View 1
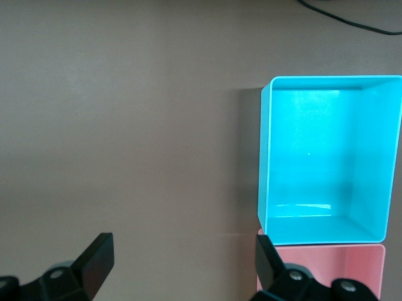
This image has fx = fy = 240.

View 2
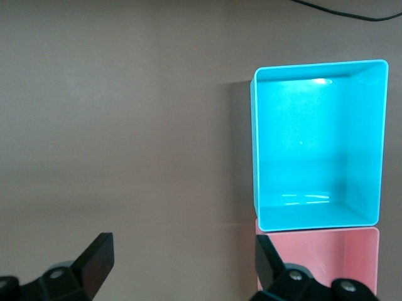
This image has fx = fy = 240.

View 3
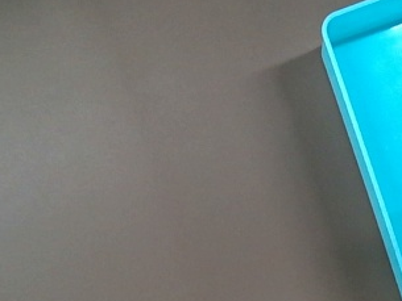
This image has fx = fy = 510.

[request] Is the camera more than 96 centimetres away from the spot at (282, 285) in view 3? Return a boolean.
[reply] false
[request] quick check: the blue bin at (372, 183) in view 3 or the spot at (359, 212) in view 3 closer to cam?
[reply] the blue bin at (372, 183) in view 3
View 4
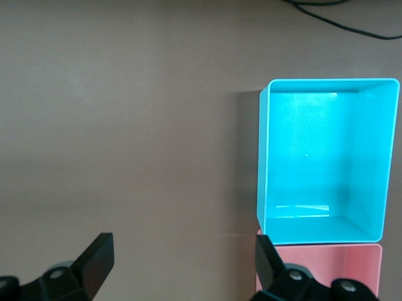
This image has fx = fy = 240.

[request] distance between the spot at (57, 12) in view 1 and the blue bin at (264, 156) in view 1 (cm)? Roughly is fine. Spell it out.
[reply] fifty-one centimetres
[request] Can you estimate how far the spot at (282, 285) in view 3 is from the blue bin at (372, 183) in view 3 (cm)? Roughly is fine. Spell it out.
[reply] seventeen centimetres
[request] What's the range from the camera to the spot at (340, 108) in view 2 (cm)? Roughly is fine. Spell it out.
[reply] fifty-four centimetres
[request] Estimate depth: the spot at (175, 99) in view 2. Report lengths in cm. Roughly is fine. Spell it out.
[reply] fifty-four centimetres
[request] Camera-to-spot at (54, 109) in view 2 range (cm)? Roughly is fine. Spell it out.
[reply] fifty-five centimetres
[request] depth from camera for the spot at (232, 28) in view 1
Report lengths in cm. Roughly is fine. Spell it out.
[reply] forty-nine centimetres
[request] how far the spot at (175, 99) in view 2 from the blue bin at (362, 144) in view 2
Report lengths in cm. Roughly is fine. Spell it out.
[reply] forty-one centimetres
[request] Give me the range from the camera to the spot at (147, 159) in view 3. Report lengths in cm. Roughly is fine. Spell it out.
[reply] fifty-four centimetres
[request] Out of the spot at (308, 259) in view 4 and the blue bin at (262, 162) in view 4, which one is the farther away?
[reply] the spot at (308, 259) in view 4
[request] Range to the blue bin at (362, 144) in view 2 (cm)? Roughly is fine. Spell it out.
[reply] fifty centimetres
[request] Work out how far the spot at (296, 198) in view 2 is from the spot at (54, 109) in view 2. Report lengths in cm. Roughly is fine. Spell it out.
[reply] sixty centimetres
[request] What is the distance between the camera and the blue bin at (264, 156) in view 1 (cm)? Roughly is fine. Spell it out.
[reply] forty-nine centimetres
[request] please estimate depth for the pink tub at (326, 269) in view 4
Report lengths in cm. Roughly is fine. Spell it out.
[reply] sixty centimetres
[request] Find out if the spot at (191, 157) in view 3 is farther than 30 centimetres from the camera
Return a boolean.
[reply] true
